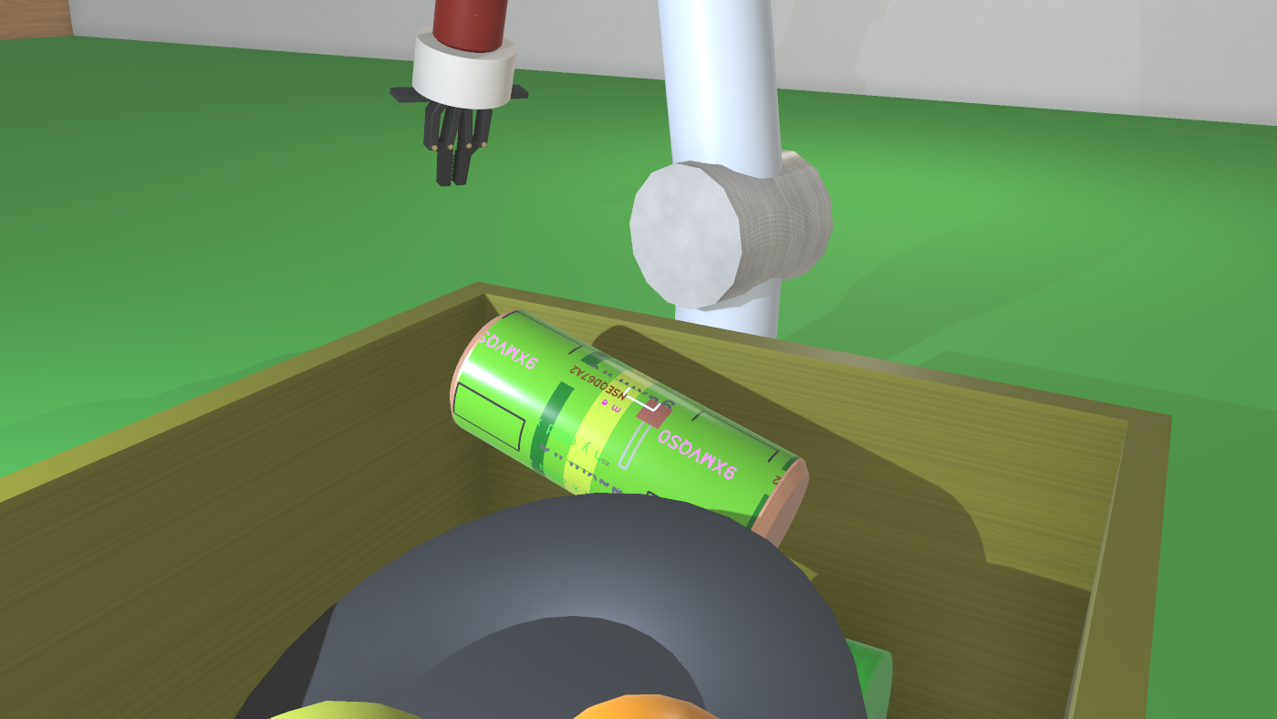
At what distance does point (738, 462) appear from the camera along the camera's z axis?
0.366 meters

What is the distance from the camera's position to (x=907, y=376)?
15.81 inches

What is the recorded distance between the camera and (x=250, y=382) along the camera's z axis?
1.228ft

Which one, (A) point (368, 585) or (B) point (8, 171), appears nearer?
(A) point (368, 585)

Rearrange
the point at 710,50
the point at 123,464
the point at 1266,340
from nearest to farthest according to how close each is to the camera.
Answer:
the point at 123,464 → the point at 710,50 → the point at 1266,340

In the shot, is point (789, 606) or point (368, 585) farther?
point (368, 585)

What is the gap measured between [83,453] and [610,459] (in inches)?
6.63

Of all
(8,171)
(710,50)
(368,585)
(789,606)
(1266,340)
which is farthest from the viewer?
(8,171)

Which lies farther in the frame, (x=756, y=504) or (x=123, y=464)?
(x=756, y=504)

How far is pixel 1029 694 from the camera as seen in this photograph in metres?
0.418

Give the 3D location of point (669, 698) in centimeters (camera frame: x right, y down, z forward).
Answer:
(0.7, 7.4, 22.9)

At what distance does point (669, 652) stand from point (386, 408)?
0.601ft

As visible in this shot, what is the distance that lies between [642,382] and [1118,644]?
192 mm

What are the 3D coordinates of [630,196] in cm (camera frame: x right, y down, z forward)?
(-1.1, -23.2, 149.4)

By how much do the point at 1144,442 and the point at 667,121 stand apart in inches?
75.72

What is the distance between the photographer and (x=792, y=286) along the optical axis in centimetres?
110.2

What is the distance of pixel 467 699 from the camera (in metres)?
0.314

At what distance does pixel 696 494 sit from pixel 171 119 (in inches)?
76.90

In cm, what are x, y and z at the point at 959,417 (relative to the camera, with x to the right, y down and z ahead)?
(12.1, 2.2, 39.7)

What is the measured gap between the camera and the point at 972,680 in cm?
42.8

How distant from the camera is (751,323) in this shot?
2.395 ft

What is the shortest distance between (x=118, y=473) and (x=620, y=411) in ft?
0.538

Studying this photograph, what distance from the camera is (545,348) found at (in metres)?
0.395
